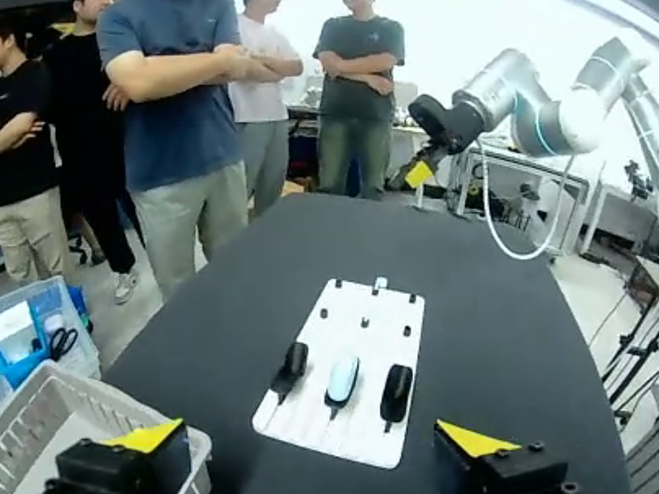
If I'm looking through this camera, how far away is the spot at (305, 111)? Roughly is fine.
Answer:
That's 107 in.
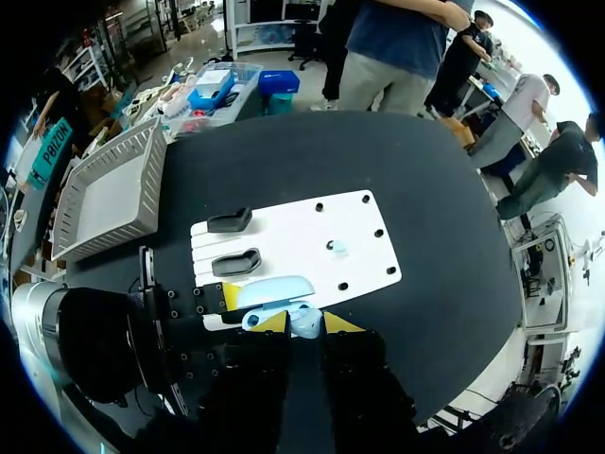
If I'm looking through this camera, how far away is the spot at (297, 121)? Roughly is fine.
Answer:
That's 15 in.
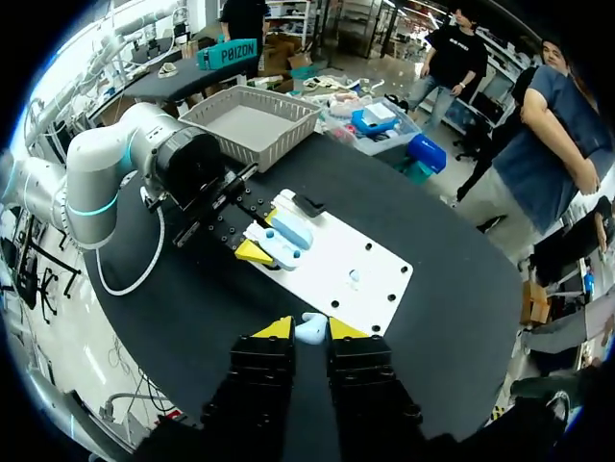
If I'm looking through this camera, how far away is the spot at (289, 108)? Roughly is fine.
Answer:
That's 19 in.
